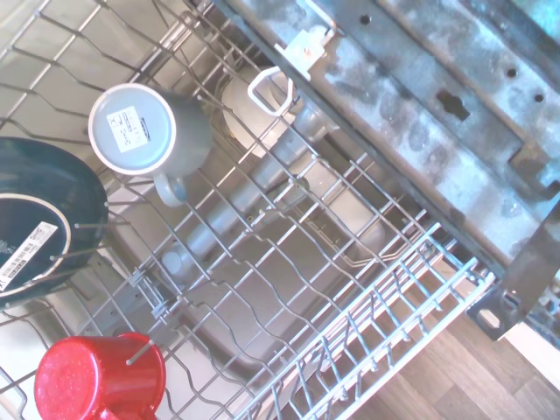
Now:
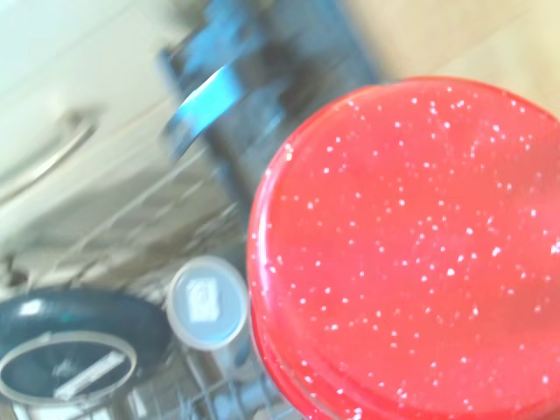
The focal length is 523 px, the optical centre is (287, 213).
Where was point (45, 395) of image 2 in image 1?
out of view
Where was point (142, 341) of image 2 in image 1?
[72, 205]
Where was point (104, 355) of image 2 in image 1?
[34, 224]
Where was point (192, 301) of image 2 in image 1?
[118, 130]
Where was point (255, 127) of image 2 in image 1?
out of view
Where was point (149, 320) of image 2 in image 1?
[75, 179]
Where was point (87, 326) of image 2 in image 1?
[9, 185]
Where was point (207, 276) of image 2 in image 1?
[127, 100]
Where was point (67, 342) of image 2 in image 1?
out of view
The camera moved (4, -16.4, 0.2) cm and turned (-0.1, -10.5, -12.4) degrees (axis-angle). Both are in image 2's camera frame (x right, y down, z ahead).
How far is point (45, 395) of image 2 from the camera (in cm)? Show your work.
Same point in image 1: out of view, so can't triangulate
Depth: about 51.9 cm
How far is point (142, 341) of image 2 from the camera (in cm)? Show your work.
Same point in image 1: (72, 205)
Lens distortion: small
With the camera's turn undone = (72, 205) rotated by (0.1, 10.5, 12.4) degrees = (183, 171)
Parallax in y = 171 - 341 = -170 px
Pixels from centre = 171 - 213 = -42 px
Depth = (focal length * move down - pixels from centre * move ahead) / parallax = (523 * (-16.4) - (-42) * 0.2) / (-170) = (-8577.2 - (-8.4)) / (-170) = -8568.8 / (-170) = 50.4 cm
